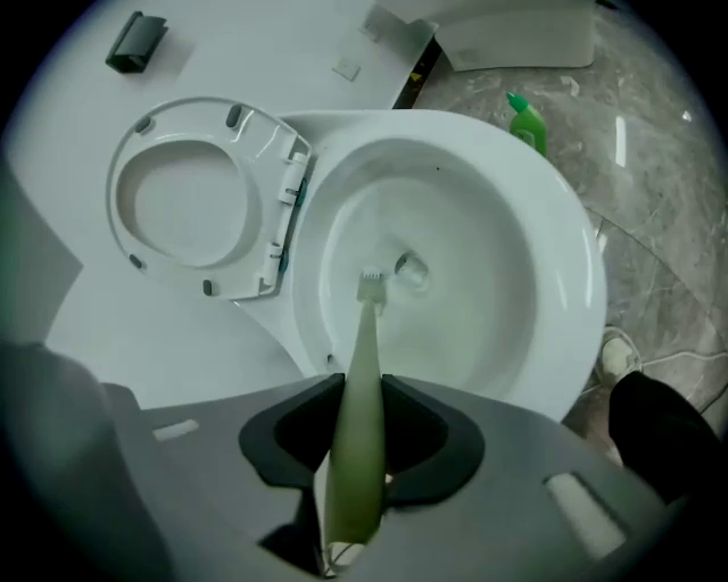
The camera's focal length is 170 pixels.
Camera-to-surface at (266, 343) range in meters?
0.809 m
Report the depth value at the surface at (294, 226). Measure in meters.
0.311 m
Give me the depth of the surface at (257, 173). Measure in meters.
0.226 m
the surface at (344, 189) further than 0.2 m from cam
Yes
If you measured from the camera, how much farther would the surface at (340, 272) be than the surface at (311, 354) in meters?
0.064 m
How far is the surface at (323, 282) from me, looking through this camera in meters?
0.352 m
